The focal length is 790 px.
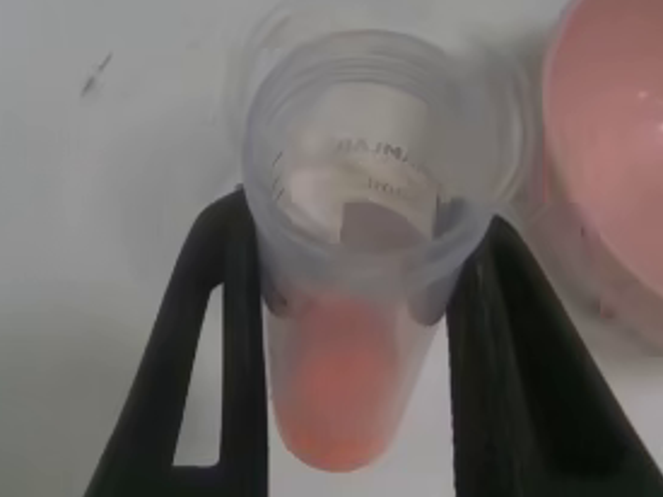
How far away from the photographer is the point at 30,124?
305 millimetres

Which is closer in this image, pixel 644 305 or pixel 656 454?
pixel 644 305

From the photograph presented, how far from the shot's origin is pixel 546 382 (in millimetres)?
92

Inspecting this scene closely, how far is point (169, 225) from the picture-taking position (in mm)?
297

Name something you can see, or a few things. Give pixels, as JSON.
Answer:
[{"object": "short clear red-pigment test tube", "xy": [341, 276]}]

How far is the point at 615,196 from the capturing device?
0.316 metres

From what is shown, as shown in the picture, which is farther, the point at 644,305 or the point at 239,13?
the point at 239,13

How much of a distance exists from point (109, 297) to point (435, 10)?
0.618ft

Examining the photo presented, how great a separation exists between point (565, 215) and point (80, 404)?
0.175m

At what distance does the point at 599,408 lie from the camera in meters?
0.088

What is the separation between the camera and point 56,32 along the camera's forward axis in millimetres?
322

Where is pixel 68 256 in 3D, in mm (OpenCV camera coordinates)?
(-98, 3, 287)

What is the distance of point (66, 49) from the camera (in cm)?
32.0

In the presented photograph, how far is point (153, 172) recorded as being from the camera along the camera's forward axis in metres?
0.304

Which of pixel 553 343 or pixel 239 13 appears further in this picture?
pixel 239 13

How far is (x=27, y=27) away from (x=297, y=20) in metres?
0.114

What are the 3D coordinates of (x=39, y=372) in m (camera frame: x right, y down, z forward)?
(-0.103, 0.044, 0.271)
